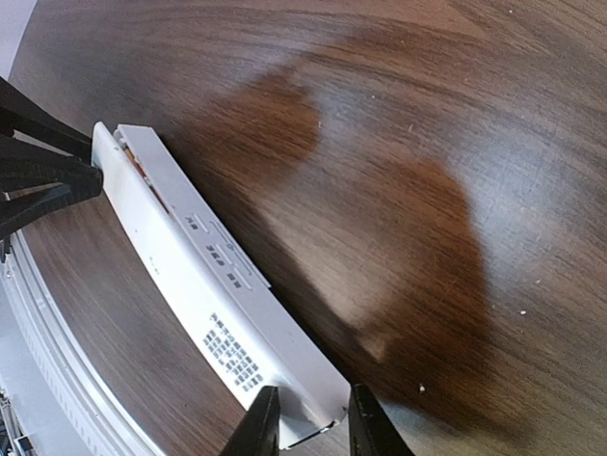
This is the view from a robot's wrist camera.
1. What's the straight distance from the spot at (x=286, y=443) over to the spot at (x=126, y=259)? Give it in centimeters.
The distance is about 13.1 cm.
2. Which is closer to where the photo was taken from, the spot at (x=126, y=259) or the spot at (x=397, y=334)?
The spot at (x=397, y=334) sits closer.
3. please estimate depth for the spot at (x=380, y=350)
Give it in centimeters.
Close to 10.5 cm.
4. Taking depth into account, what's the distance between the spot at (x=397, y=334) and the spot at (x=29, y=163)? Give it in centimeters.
Just about 15.5 cm.
